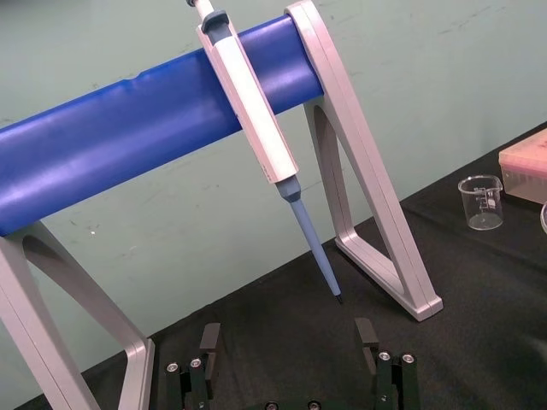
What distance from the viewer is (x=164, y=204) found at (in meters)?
0.670

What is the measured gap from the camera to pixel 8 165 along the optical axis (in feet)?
0.761

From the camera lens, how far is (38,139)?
0.233 metres

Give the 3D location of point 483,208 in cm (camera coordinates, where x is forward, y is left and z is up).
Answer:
(33.7, -20.7, -0.4)

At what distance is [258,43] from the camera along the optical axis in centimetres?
24.7

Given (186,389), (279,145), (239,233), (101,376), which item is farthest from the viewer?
(239,233)

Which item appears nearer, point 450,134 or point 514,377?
point 514,377

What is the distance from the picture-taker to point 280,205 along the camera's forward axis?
0.737m

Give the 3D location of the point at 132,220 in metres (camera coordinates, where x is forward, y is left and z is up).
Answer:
(0.660, 0.282, -0.031)

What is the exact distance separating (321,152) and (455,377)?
8.65 inches

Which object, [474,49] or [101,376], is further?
[474,49]

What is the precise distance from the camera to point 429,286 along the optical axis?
0.921ft

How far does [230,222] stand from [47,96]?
0.396 m

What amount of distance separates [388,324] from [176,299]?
0.553 m

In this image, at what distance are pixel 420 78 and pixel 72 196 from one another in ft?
2.488

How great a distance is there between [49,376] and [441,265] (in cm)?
34.4

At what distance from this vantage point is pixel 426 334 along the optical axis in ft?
0.892

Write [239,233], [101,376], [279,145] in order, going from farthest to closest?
1. [239,233]
2. [101,376]
3. [279,145]

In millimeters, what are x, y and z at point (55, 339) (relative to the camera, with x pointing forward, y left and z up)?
(249, 164, -100)

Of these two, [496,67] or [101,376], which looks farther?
[496,67]

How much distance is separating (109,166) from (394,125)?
680mm

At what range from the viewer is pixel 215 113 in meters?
0.248

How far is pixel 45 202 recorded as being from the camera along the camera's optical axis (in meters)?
0.238
